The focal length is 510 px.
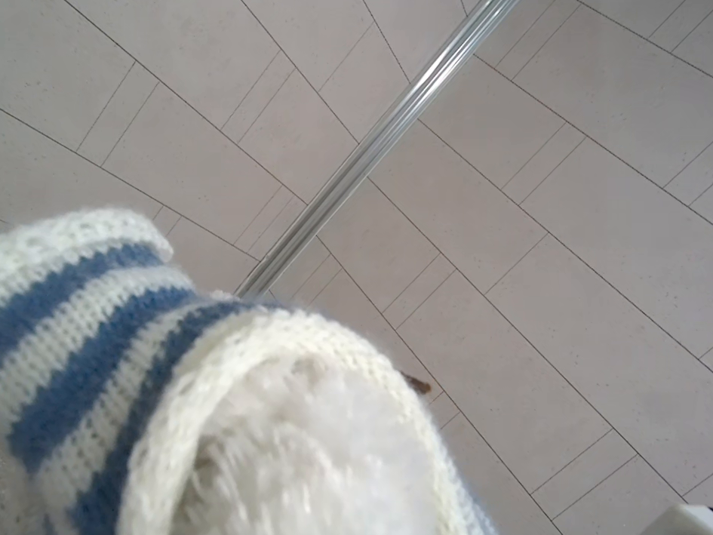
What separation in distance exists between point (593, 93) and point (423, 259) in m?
0.318

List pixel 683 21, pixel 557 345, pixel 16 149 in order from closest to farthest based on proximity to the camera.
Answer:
pixel 16 149 → pixel 557 345 → pixel 683 21

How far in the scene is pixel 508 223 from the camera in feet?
2.656

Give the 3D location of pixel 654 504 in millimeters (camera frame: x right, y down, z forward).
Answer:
(356, 272, 629)

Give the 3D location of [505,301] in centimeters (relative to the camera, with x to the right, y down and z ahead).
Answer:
(21.2, 5.4, 77.5)

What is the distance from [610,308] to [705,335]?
10.4 centimetres

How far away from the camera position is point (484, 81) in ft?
2.941

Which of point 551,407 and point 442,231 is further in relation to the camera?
point 442,231

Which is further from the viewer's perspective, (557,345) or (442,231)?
(442,231)

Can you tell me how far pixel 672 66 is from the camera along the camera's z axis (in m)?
0.783

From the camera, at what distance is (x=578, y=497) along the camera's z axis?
66.0 centimetres

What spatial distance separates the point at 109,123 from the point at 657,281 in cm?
72.4

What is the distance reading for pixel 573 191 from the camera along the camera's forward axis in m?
0.784

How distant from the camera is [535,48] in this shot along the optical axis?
875mm

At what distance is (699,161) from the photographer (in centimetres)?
73.3

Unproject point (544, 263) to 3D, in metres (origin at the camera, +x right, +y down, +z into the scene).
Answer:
(0.261, 0.003, 0.770)

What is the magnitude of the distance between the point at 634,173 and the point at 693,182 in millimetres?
65

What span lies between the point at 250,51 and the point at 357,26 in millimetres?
172

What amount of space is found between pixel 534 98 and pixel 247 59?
0.439m

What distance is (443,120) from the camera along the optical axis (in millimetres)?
908

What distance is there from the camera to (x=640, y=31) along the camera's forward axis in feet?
2.679

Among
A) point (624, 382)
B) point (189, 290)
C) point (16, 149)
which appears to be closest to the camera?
point (189, 290)
